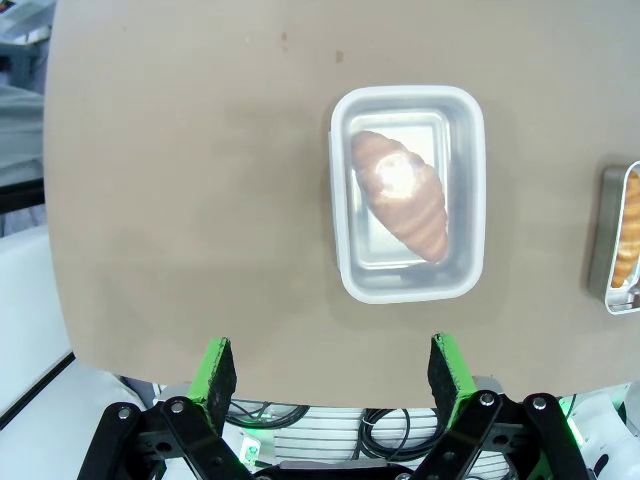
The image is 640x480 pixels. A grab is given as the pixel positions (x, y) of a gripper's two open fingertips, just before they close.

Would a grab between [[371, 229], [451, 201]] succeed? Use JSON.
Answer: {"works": true}

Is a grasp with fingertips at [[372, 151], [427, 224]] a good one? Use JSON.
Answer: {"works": false, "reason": "too_narrow"}

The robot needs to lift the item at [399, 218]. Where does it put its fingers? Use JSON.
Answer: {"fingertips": [[361, 213], [446, 178]]}

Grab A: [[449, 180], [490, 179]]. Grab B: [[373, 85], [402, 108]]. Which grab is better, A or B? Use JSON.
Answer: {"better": "A", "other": "slips"}

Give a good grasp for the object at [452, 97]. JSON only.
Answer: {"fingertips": [[449, 196], [487, 197]]}

